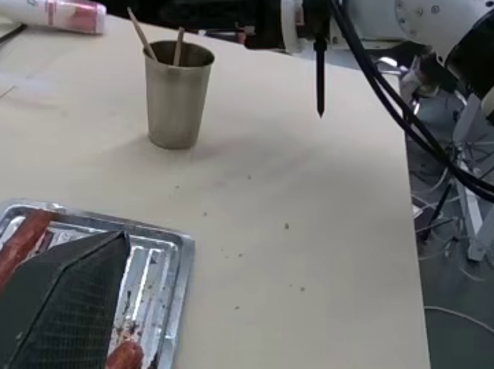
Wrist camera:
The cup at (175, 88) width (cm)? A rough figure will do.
5 centimeters
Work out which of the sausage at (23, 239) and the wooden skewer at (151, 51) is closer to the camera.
The sausage sits closer.
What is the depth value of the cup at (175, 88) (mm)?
About 457 millimeters from the camera.
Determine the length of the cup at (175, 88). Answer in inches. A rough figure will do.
About 3 inches, I think.
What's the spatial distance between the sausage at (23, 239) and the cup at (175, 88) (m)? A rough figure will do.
My estimate is 0.18 meters.
